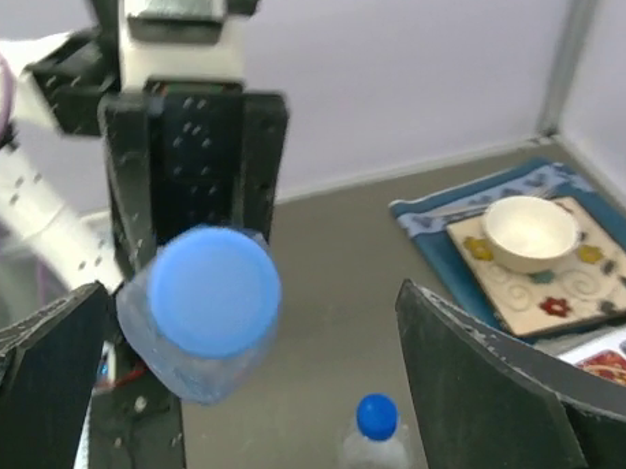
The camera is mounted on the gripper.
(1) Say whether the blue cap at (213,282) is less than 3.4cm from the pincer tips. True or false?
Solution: true
